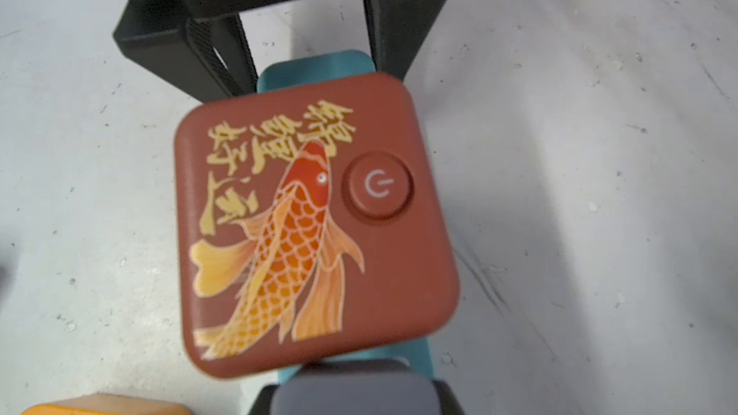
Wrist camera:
What gripper opening do I need for the red-brown cube adapter seen at [318, 270] (centimeters)? Answer in a sentence.
I'd put it at 5.3 centimetres.
Could you estimate how far the red-brown cube adapter seen at [318, 270] is from the camera (centimeters)? Tell me briefly.
8.4 centimetres or so.
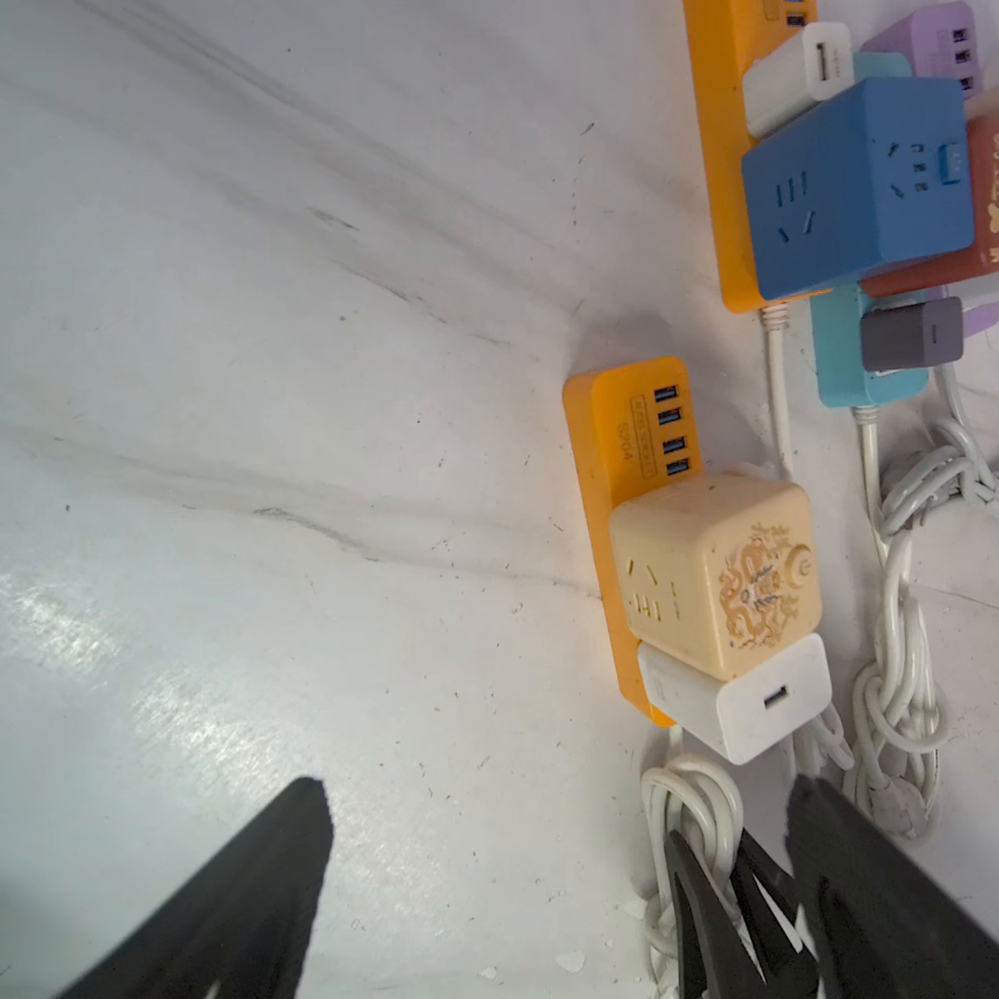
What gripper opening do I need for the white charger seen at [804, 71] (centimeters)? Answer in a sentence.
I'd put it at 2.7 centimetres.
Could you estimate how far the blue cube plug seen at [859, 202] is from the camera (centimeters)? Tell me briefly.
20.4 centimetres or so.
